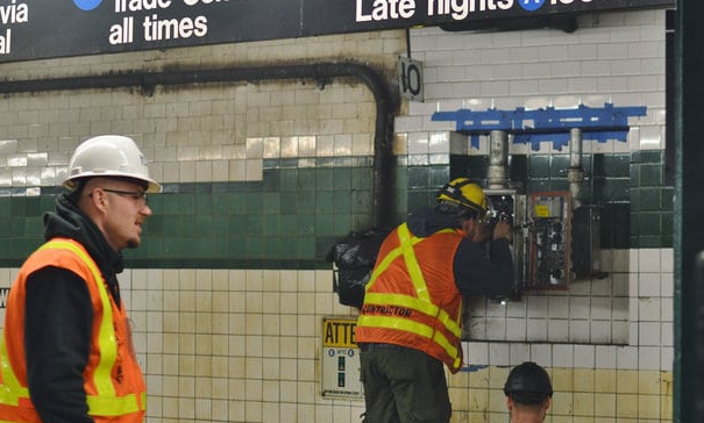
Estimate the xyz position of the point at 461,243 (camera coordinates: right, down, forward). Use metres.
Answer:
(0.55, 0.16, 6.81)

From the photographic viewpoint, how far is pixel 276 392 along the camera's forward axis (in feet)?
25.0

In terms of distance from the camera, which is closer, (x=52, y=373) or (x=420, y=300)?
(x=52, y=373)

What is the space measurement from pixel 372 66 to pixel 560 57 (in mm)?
1065

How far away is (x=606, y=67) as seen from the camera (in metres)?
6.83

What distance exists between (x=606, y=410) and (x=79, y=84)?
3.74 m

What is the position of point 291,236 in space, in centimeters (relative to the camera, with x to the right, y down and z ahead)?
(-34, 14, 767)

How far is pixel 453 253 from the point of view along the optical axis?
6901 mm

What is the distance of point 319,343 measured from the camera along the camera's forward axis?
7.52 meters

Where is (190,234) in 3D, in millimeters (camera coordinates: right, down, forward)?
(-955, 134, 7995)

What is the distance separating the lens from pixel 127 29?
6.73 metres

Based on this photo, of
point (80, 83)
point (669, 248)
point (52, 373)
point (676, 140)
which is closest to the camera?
point (676, 140)

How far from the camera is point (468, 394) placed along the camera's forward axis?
280 inches

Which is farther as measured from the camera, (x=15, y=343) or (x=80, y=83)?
(x=80, y=83)

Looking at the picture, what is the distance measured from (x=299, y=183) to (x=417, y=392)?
1474mm

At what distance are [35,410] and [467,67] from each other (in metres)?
3.43

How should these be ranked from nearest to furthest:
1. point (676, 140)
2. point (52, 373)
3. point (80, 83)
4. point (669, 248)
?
point (676, 140) → point (52, 373) → point (669, 248) → point (80, 83)

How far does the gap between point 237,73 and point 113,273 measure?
123 inches

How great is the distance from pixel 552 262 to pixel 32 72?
11.7 ft

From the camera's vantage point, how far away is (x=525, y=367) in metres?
6.28

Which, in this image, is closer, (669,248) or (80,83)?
(669,248)

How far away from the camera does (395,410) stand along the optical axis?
7.01 m

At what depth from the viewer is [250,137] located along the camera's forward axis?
778 cm
